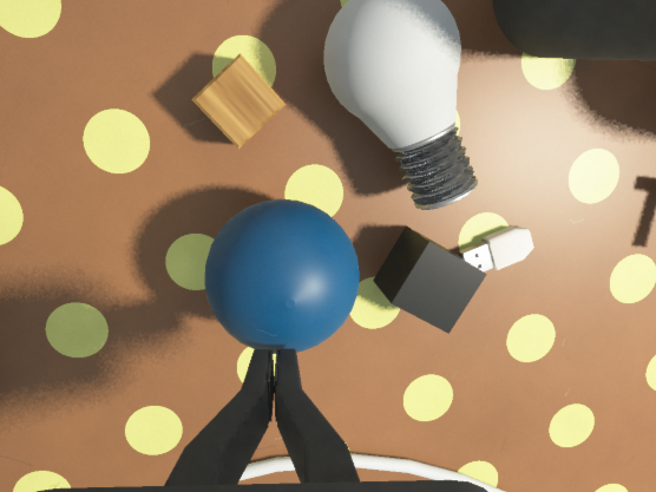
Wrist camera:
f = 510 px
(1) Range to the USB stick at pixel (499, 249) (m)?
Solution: around 0.226 m
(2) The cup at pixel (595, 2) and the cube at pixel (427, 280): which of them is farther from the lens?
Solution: the cube
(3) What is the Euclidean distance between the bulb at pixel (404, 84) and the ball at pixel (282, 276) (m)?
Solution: around 0.072 m
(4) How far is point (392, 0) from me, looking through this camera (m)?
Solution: around 0.160 m
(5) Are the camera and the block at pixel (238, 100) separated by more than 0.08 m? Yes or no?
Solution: yes
